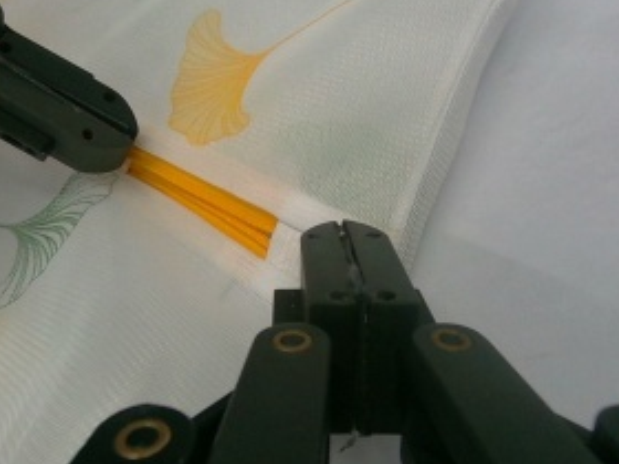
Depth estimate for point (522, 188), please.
4.2 inches

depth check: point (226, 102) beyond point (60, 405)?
yes

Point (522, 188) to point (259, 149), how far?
2.5 inches

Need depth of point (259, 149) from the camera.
4.8 inches

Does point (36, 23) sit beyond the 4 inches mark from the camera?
yes

